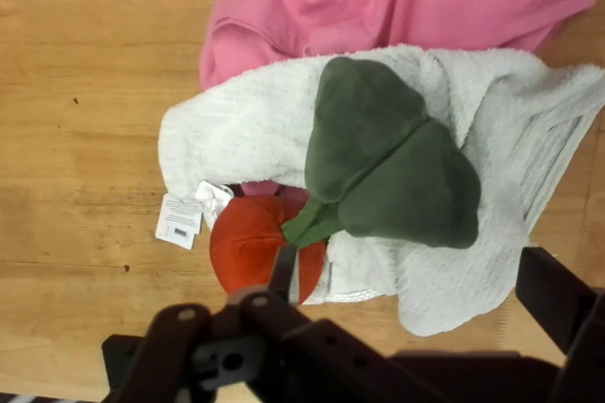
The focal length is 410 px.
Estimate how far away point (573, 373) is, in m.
0.079
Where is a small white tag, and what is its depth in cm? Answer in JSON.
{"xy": [179, 217], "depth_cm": 34.0}
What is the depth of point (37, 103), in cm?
33.1
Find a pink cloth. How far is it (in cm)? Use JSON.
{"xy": [264, 31], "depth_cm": 24.1}
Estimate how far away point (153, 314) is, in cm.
37.3
